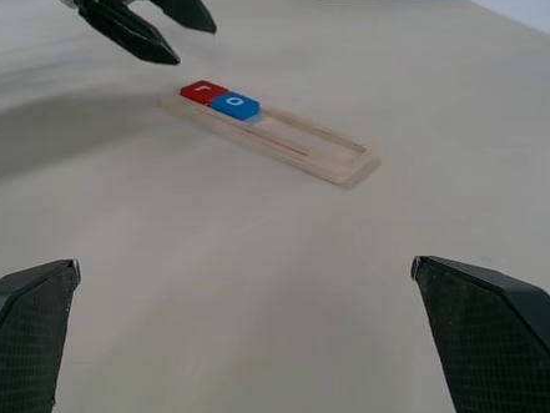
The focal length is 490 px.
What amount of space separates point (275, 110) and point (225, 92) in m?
0.05

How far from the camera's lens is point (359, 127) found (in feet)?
1.33

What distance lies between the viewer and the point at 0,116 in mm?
364

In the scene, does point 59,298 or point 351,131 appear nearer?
point 59,298

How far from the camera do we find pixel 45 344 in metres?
0.08

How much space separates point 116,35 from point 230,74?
13.1 cm

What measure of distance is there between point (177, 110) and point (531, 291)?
348 mm

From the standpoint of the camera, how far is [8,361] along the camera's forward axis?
64mm

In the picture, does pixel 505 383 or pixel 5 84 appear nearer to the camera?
pixel 505 383

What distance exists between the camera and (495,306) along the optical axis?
7.8cm

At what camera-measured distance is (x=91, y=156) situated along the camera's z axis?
1.075 feet

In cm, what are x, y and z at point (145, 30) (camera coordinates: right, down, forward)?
(-9.6, -13.0, 36.3)

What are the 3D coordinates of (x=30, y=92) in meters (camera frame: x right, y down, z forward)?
(-0.208, -0.097, 0.404)

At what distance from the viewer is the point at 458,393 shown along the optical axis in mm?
88

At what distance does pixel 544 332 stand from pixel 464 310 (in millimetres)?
17

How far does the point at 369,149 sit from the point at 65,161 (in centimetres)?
21.7

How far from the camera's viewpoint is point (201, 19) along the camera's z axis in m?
0.41

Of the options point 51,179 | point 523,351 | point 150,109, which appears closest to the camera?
point 523,351

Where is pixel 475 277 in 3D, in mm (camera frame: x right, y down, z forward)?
(33, 12, 85)

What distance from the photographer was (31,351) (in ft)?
0.24

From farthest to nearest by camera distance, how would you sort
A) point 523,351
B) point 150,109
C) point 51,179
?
point 150,109 → point 51,179 → point 523,351

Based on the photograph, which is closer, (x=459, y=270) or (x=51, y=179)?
(x=459, y=270)

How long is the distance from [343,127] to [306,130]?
0.03m
